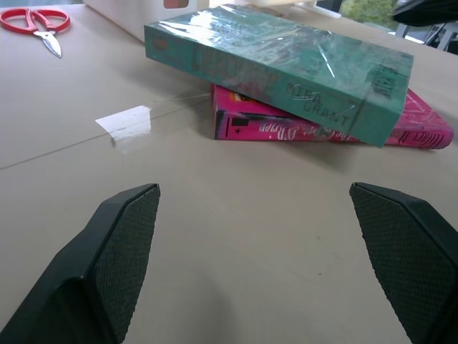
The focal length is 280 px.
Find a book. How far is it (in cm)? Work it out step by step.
Location: (287, 64)
Endpoints: (144, 28), (403, 103)
Size in the image = sqrt((403 - 144)^2 + (103 - 28)^2) = 270 px
True size ≈ 22.8 cm
Depth = focal length * true size / size in the image = 280 * 22.8 / 270 = 23.6 cm
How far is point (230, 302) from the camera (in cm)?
14.1
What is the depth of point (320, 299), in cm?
14.6
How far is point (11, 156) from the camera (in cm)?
20.2
